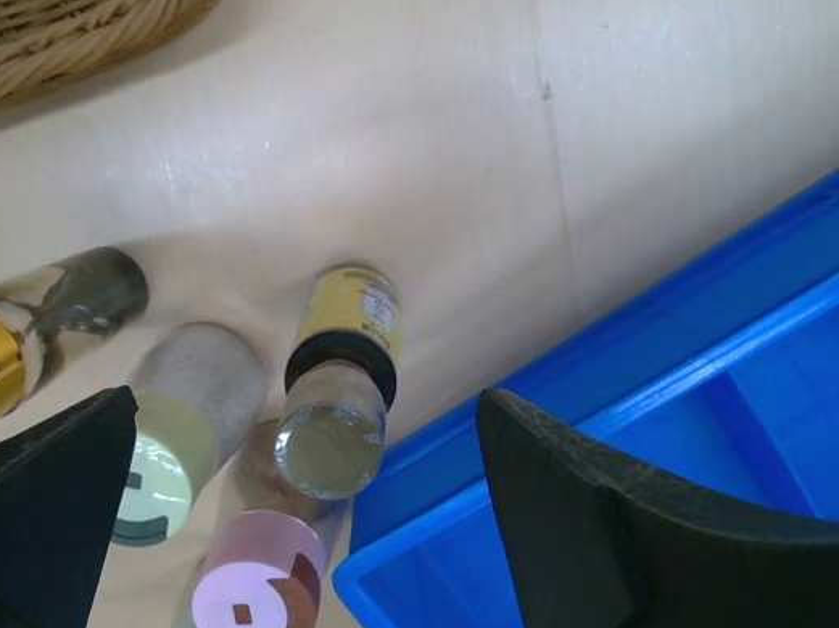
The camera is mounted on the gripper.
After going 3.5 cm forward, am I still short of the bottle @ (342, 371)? no
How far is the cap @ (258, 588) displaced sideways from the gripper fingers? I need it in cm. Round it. 2 to the left
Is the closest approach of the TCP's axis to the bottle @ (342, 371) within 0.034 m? yes
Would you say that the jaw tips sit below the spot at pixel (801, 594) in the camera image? no
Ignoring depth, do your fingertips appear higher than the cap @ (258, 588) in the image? yes
